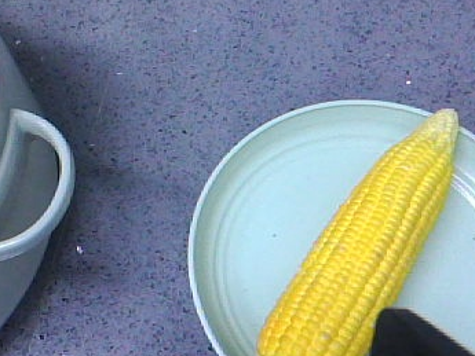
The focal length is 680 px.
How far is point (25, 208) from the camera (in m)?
0.336
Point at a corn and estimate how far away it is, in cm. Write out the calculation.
Position in the image: (315, 338)
Edges: (328, 225), (406, 274)
Span in pixels = √((406 − 328)² + (274 − 225)²) = 92 px
Real span ≈ 4.6 cm
Distance from the camera = focal length × real span / span in pixels = 680 × 4.6 / 92 = 34.0 cm
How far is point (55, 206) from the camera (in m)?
0.293
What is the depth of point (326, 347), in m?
0.333
